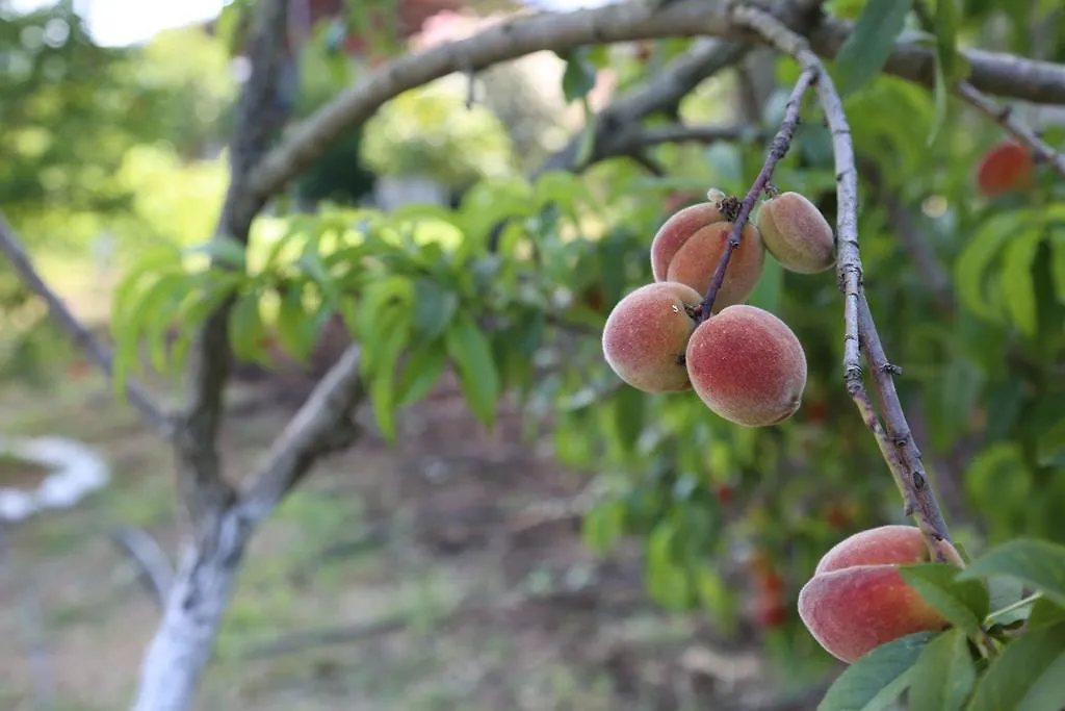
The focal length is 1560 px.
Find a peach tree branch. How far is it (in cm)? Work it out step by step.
Pixel: (758, 185)
Opposite edges: (699, 320), (811, 71)
Size in pixels = √((811 − 699)² + (320 − 71)²) = 273 px
True size ≈ 12.5 cm
Distance = focal length × true size / size in pixels = 1560 × 12.5 / 273 = 71.4 cm
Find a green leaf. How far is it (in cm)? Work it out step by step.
Pixel: (388, 372)
Opposite edges: (385, 438), (396, 309)
Size in pixels = √((396 − 385)² + (438 − 309)²) = 129 px
True size ≈ 10.9 cm
Distance = focal length × true size / size in pixels = 1560 × 10.9 / 129 = 131.8 cm
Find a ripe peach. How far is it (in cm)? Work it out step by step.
Pixel: (867, 592)
Opposite edges: (817, 642), (921, 537)
Size in pixels = √((921 − 817)² + (642 − 537)²) = 148 px
True size ≈ 6.5 cm
Distance = focal length × true size / size in pixels = 1560 × 6.5 / 148 = 68.5 cm
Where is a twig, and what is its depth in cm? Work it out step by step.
Pixel: (903, 441)
Opposite edges: (862, 295), (943, 561)
Size in pixels = √((943 − 862)² + (561 − 295)²) = 278 px
True size ≈ 11.4 cm
Distance = focal length × true size / size in pixels = 1560 × 11.4 / 278 = 64.0 cm
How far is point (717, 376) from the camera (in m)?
0.700
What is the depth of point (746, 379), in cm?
69.8
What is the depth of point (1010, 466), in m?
1.713
